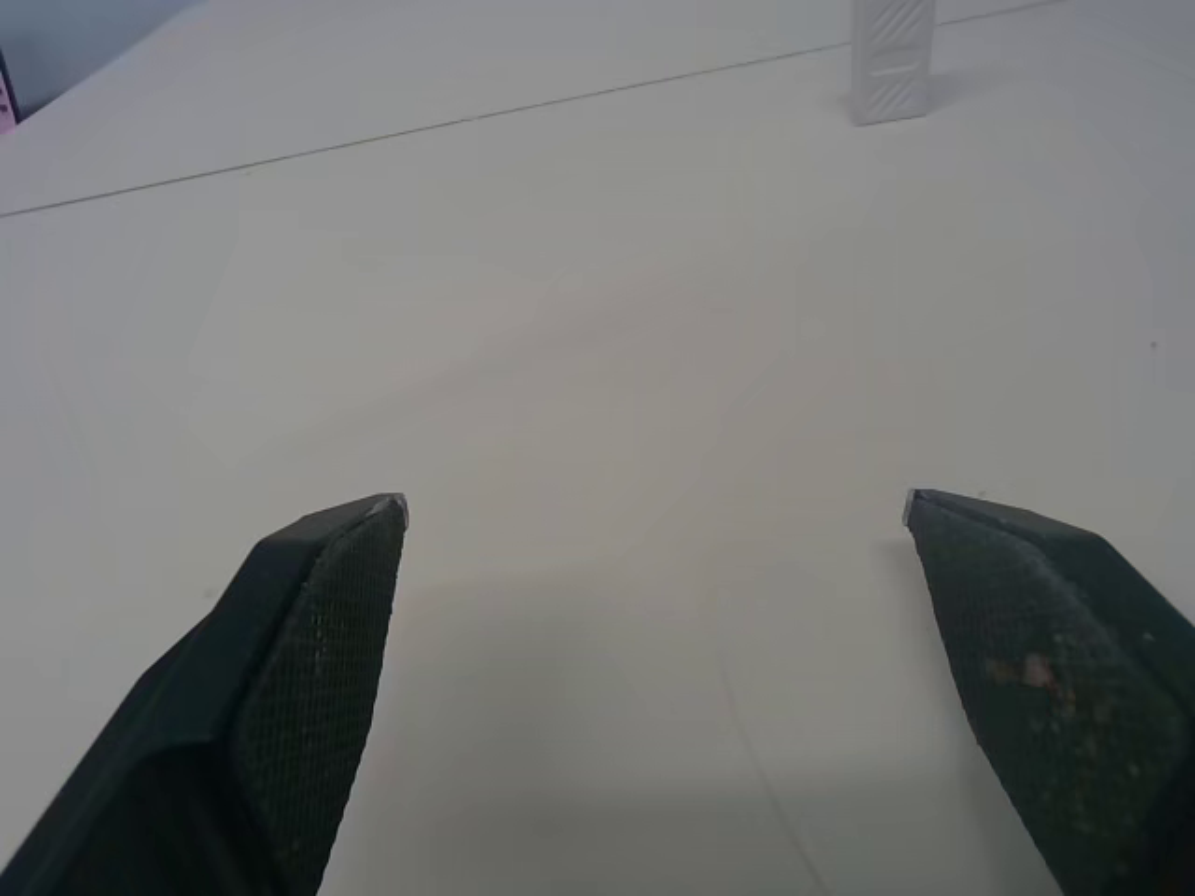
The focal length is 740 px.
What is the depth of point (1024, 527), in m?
0.07
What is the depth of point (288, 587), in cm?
6.9
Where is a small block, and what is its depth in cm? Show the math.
Location: (891, 56)
Opposite edges: (852, 62), (931, 64)
Span in pixels = sqrt((931 - 852)^2 + (64 - 62)^2) = 79 px
Physical span ≈ 2.3 cm
Depth = focal length * physical span / span in pixels = 740 * 2.3 / 79 = 21.5 cm
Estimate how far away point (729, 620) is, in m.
0.11
